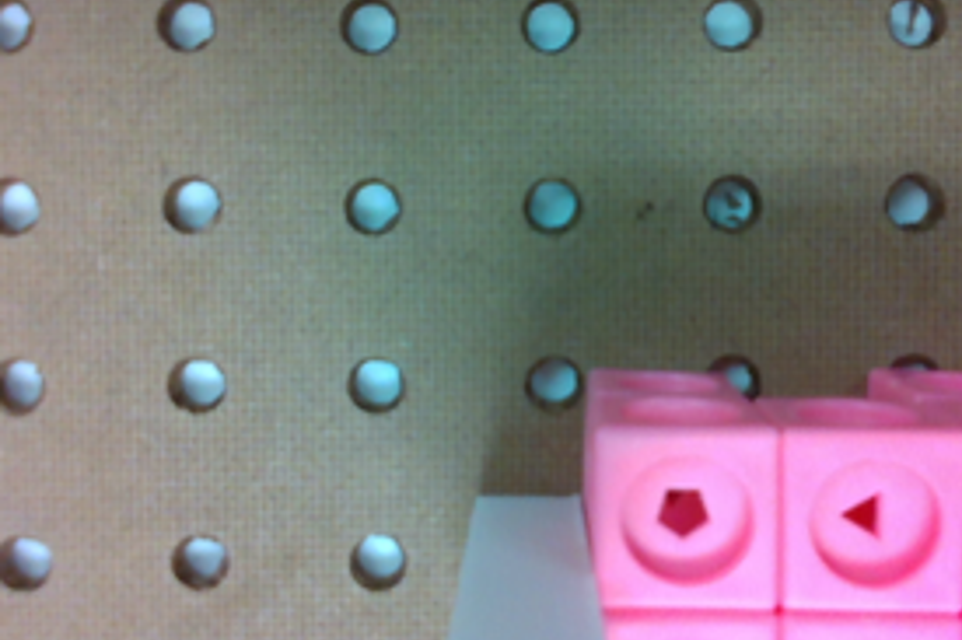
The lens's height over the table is 151 mm.
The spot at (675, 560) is 39 mm above the table.
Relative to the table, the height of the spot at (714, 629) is 40 mm.
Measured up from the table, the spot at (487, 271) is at 0 mm.
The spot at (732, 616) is 40 mm above the table.
